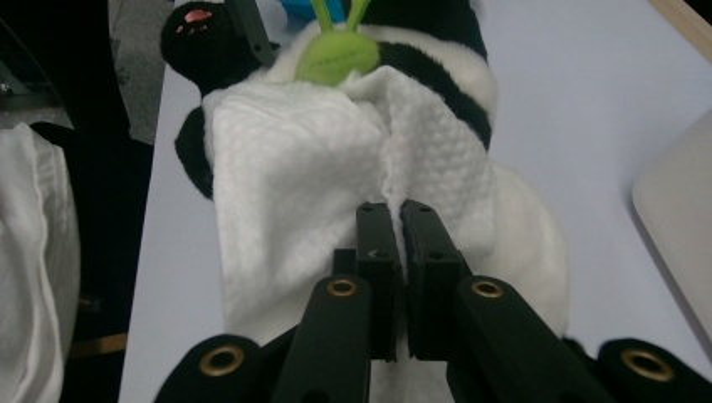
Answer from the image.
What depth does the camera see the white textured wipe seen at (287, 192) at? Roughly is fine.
10 cm
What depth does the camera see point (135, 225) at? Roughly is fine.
31 cm
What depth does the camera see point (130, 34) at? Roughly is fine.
135 cm
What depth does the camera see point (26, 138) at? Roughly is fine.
29 cm
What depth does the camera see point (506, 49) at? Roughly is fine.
34 cm
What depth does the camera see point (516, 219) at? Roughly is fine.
12 cm
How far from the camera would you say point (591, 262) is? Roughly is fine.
23 cm
